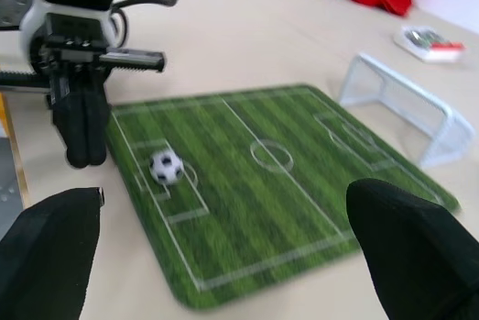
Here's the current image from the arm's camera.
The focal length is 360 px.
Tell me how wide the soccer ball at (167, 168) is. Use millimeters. Around 23 millimeters.
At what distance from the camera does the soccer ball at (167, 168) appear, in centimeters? Around 24.4 centimeters.
